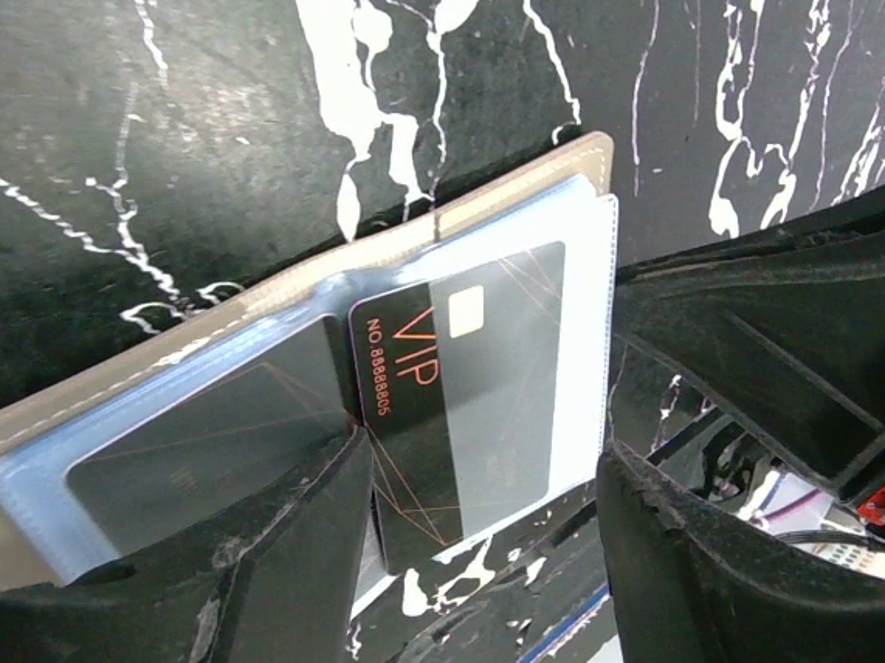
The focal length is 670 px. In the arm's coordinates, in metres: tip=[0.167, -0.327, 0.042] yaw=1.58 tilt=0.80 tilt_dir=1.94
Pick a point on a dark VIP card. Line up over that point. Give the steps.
Dark VIP card: at (457, 336)
Going straight down, the gripper lands at: (432, 414)
Error right in the image ≈ 0.008 m
Error up in the image ≈ 0.018 m
Image right, in the arm's axes = (cos(yaw), sin(yaw)) = (cos(1.58), sin(1.58)) = (-0.009, 1.000)
Image up, in the arm's axes = (-sin(yaw), cos(yaw)) = (-1.000, -0.009)
Move = error right * image right + error up * image up = 0.008 * (-0.009, 1.000) + 0.018 * (-1.000, -0.009) = (-0.018, 0.008) m
Goal = tip + move = (0.167, -0.327) + (-0.018, 0.008) = (0.149, -0.319) m
Distance to move = sqrt((-0.018)^2 + 0.008^2) = 0.01970 m
Already lined up (within 0.02 m)? 0.01970 < 0.02, so yes
